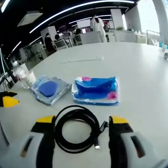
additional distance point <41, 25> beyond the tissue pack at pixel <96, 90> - 122 inches
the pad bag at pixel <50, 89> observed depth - 11 inches
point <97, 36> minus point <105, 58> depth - 36 inches
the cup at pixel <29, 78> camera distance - 12 inches
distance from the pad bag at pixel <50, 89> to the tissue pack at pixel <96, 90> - 7 inches
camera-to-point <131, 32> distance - 39 inches
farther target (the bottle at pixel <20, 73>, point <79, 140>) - the bottle at pixel <20, 73>
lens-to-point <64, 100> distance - 9 inches
